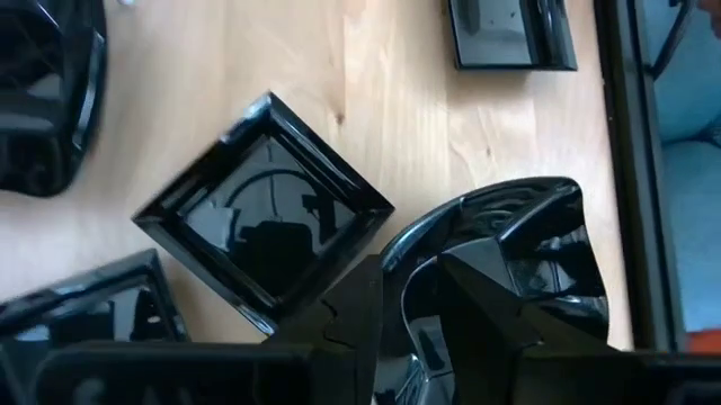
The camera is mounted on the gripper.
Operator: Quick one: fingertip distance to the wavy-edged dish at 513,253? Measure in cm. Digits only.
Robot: 4.5
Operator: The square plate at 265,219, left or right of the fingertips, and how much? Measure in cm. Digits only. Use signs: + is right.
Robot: -4.7
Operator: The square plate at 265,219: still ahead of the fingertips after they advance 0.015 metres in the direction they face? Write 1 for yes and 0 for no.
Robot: 1
